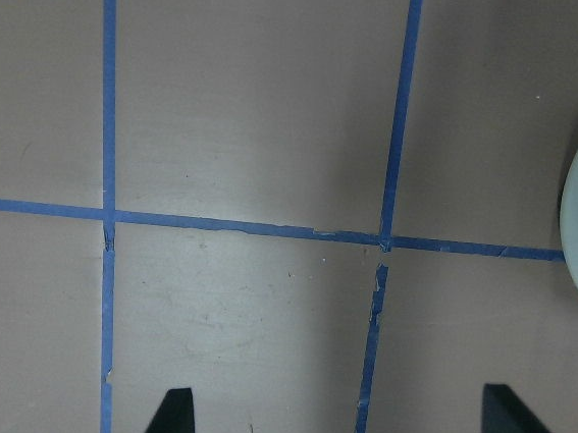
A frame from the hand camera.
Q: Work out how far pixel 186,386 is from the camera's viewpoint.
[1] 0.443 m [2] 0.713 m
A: 1
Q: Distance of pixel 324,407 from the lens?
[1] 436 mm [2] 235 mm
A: 1
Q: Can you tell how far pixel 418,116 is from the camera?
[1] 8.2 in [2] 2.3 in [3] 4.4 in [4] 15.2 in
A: 4
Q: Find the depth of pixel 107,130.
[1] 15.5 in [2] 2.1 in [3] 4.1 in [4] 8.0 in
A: 1
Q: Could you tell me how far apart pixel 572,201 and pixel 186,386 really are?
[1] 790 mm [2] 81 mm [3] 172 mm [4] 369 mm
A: 4
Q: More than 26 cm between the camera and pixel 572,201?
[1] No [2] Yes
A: 2
